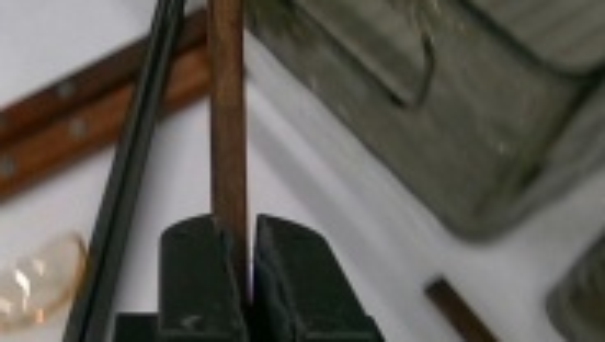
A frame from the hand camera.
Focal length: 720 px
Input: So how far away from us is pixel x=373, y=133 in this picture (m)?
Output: About 0.232 m.
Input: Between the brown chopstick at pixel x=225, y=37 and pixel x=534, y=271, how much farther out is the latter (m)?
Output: About 0.116 m.
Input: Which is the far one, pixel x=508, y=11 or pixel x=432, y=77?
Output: Pixel x=508, y=11.
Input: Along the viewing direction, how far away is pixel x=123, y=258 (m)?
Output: About 0.208 m.
